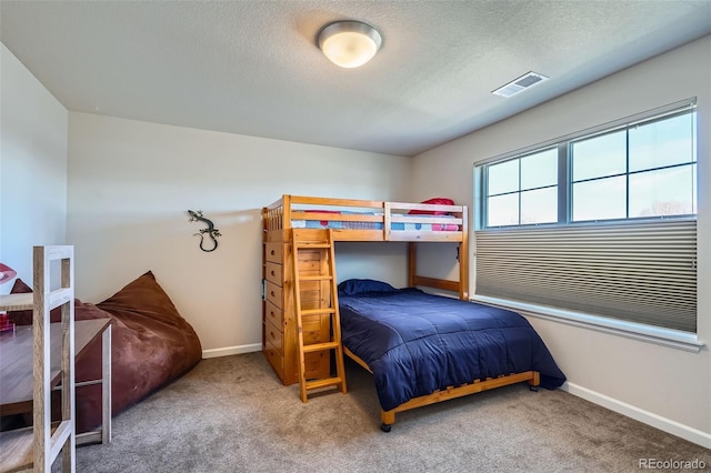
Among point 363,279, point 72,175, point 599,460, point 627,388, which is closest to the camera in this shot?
point 599,460

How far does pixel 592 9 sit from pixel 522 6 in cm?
38

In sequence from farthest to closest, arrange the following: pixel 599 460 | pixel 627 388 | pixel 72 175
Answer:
pixel 72 175, pixel 627 388, pixel 599 460

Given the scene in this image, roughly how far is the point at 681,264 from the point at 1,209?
4.44 meters

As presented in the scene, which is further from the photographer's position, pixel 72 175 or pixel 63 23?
pixel 72 175

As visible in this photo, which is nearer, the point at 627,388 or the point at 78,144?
the point at 627,388

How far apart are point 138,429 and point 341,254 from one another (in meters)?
2.60

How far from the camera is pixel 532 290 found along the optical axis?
3.04m

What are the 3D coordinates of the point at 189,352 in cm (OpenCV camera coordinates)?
(-155, 108, 306)

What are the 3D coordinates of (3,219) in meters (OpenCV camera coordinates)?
(-2.33, -0.11, 2.18)

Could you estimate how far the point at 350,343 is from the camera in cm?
272

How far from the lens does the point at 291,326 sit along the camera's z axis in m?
2.90

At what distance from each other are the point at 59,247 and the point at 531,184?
345cm

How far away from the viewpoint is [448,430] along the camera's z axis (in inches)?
85.4

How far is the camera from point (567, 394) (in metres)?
2.66

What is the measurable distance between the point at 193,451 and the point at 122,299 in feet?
5.84

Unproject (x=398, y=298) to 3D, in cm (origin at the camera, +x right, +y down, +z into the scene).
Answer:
(48, 68, 365)

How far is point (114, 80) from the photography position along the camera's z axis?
2.52 m

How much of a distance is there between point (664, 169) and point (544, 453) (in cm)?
203

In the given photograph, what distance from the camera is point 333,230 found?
3.05m

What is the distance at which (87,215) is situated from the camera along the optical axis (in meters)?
3.17

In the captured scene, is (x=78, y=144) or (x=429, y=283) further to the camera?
(x=429, y=283)

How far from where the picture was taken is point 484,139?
354cm
